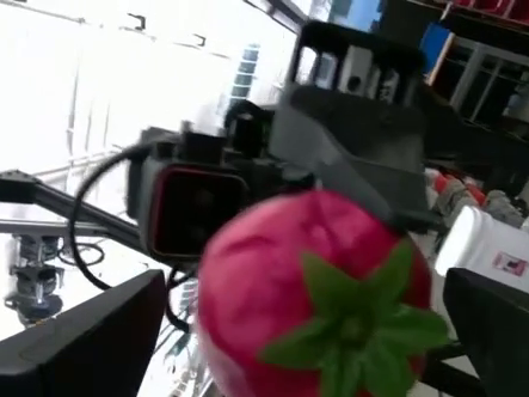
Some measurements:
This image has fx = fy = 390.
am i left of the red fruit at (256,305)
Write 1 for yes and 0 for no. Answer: 0
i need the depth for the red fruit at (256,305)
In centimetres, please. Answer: I'd estimate 8.9 centimeters.
